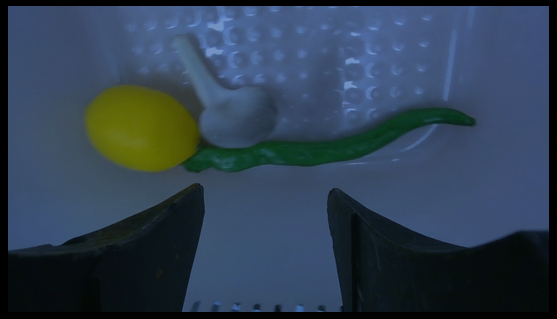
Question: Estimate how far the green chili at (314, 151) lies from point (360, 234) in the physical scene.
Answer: 141mm

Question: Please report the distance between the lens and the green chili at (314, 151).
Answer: 225mm

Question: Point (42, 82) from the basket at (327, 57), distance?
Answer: 262mm

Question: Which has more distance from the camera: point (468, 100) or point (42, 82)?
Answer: point (42, 82)

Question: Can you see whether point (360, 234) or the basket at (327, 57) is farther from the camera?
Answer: the basket at (327, 57)

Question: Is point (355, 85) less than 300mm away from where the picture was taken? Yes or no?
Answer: yes

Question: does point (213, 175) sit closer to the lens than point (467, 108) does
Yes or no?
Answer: no

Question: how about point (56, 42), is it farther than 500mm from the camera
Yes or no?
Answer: no

